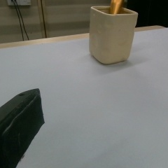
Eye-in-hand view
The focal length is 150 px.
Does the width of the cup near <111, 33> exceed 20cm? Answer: no
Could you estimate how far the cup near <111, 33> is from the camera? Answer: 0.296m
